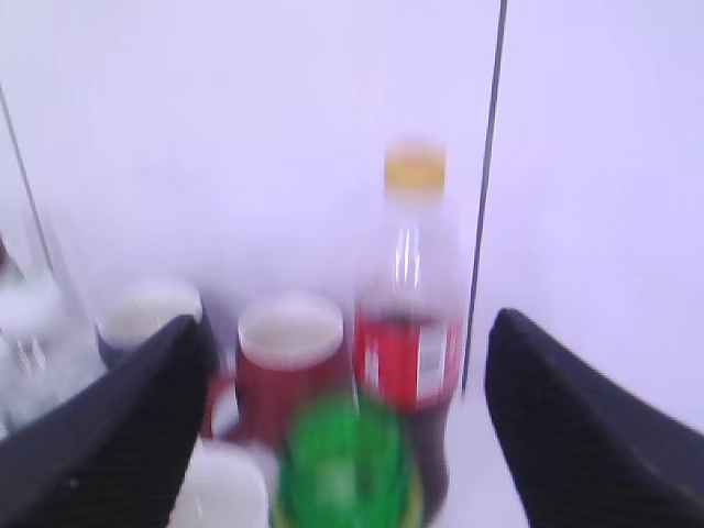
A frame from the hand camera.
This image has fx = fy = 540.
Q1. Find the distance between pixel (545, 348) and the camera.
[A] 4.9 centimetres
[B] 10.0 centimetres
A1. [B]

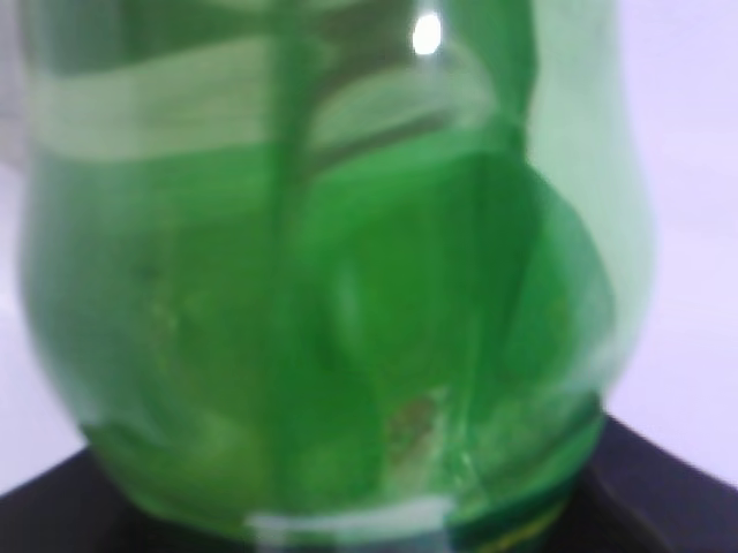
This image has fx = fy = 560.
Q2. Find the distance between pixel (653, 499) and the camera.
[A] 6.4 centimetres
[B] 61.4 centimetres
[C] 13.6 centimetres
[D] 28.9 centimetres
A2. [A]

